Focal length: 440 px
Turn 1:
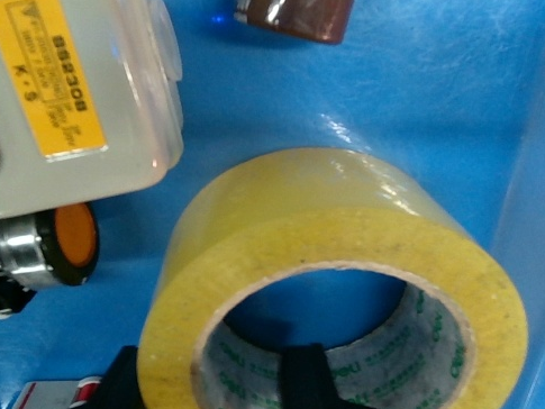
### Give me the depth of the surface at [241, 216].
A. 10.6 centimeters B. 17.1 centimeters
A

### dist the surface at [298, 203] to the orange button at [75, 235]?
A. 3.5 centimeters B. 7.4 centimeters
B

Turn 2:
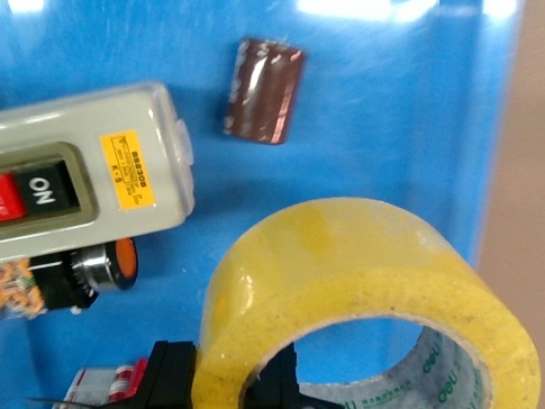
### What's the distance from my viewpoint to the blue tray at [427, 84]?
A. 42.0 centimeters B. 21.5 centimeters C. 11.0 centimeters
B

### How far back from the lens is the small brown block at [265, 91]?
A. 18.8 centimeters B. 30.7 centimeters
A

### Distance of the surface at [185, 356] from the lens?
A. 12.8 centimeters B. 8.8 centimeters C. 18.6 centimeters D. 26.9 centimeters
A

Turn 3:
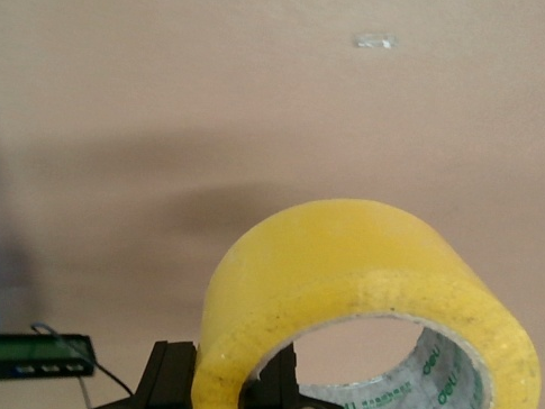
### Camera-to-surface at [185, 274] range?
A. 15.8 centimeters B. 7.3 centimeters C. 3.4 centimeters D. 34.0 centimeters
D

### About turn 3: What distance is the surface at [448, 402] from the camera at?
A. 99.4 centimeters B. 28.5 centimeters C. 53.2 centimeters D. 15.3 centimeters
D

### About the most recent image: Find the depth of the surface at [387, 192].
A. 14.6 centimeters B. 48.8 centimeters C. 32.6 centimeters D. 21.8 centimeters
C

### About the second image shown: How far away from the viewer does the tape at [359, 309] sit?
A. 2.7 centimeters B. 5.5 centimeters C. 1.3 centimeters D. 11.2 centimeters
D

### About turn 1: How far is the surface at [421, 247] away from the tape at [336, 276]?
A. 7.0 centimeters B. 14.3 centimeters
A

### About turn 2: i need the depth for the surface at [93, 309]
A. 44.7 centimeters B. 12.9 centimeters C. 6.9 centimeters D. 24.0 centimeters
D

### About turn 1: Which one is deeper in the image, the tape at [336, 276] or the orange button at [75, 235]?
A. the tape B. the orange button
A

